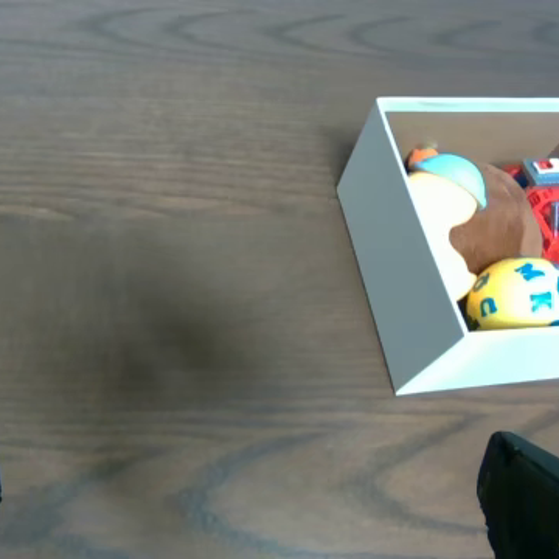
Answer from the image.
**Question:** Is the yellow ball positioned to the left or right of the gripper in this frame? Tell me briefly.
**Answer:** Easy: right.

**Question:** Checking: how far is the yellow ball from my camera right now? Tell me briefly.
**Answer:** Somewhere near 31.4 cm.

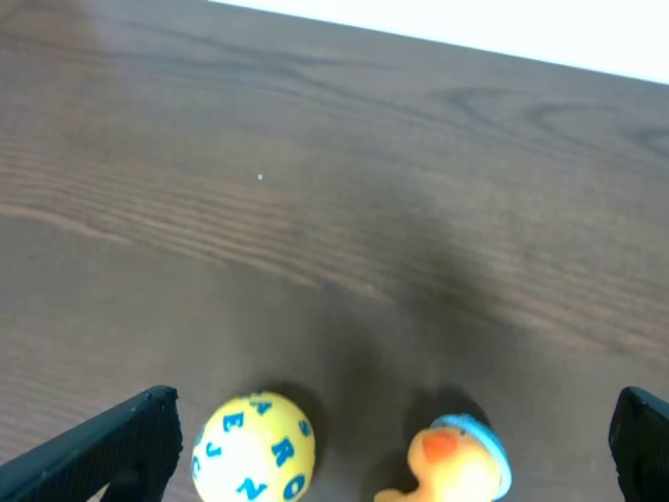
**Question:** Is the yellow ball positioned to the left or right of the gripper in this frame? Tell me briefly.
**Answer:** Easy: left.

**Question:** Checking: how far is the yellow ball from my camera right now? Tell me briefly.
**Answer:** Somewhere near 22.9 cm.

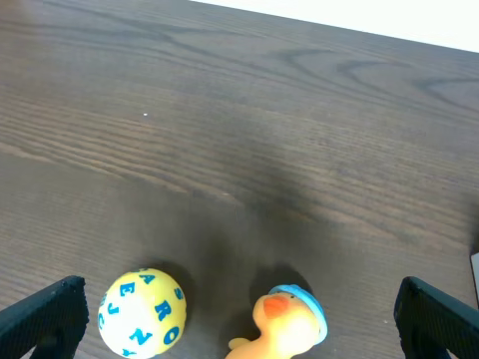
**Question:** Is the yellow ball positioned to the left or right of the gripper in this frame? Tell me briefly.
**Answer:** Easy: left.

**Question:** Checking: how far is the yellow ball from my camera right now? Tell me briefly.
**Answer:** Somewhere near 22.8 cm.

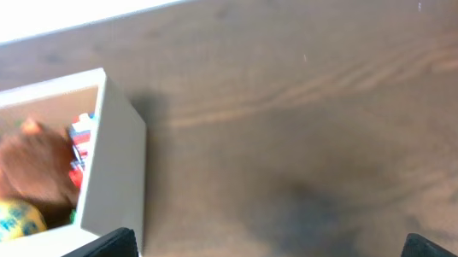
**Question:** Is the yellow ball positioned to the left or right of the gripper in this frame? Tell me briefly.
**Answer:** Easy: left.

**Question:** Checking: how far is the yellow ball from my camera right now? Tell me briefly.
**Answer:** Somewhere near 24.5 cm.

